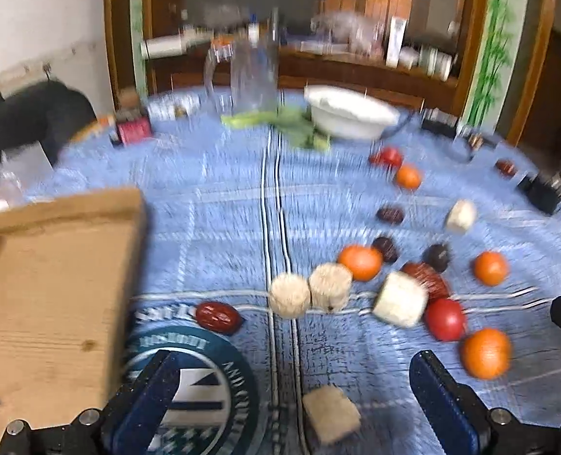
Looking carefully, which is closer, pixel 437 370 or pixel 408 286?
pixel 437 370

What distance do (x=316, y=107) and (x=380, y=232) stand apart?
0.236m

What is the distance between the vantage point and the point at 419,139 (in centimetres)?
48.3

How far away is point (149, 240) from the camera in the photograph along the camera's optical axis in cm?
25.5

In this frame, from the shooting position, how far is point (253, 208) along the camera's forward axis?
292 millimetres

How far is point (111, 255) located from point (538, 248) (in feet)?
1.507

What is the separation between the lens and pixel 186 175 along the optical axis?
0.339 metres

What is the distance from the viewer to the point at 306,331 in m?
0.189

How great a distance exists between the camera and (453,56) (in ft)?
2.630

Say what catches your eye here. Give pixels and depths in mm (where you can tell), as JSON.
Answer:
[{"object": "box", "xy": [27, 305]}, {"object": "beige block", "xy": [332, 414], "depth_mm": 125}]

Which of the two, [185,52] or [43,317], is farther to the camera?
[185,52]

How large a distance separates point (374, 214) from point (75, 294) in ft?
0.935

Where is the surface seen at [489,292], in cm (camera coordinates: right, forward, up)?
(18.7, 21.8, -5.2)

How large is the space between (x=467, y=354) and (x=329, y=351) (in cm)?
9.6

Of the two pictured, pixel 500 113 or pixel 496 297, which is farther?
pixel 500 113

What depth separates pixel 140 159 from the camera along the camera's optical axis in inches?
14.29

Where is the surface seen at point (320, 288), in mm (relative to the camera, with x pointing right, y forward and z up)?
(26, 194, -40)

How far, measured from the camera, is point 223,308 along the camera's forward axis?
183 millimetres
